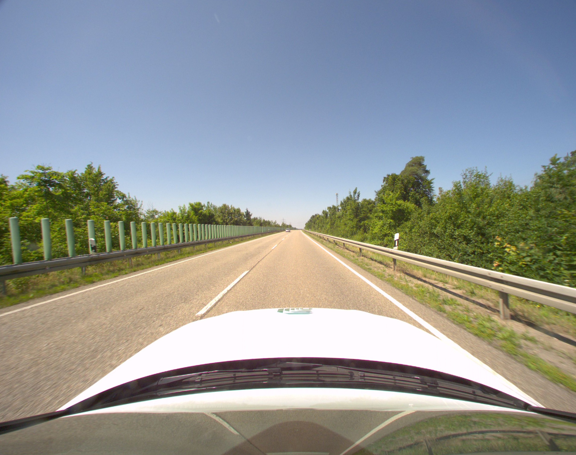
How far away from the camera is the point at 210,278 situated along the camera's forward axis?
6721 mm

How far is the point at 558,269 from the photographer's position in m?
5.57

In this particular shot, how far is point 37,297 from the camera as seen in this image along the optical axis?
4995 millimetres

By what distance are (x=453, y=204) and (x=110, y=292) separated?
12255 millimetres

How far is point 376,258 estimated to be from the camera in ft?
34.0

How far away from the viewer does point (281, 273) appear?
7257 millimetres

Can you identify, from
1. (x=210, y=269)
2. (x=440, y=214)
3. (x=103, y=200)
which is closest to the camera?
(x=210, y=269)

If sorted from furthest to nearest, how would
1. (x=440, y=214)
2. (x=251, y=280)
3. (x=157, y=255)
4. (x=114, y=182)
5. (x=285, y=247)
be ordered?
1. (x=114, y=182)
2. (x=285, y=247)
3. (x=157, y=255)
4. (x=440, y=214)
5. (x=251, y=280)

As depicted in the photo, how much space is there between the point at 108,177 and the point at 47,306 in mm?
22115

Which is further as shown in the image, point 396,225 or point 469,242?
point 396,225

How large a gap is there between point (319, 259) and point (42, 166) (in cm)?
1534

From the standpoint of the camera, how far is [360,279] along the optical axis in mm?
6315

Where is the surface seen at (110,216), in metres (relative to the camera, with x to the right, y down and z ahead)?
(-14.17, -0.75, 16.81)

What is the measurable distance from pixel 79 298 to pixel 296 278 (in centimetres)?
525

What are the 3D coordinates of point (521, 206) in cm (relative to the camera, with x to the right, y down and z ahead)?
(952, -79, 897)

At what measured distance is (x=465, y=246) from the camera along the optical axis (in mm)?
8649

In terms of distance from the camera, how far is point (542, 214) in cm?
747

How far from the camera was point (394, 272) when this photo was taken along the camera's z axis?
285 inches

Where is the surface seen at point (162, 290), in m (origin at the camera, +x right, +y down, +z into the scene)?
(-3.26, 1.59, 5.44)

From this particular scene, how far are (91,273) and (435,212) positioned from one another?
14328 mm

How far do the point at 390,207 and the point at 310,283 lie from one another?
11.9 m

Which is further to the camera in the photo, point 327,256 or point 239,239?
point 239,239

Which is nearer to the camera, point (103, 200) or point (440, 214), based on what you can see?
point (440, 214)
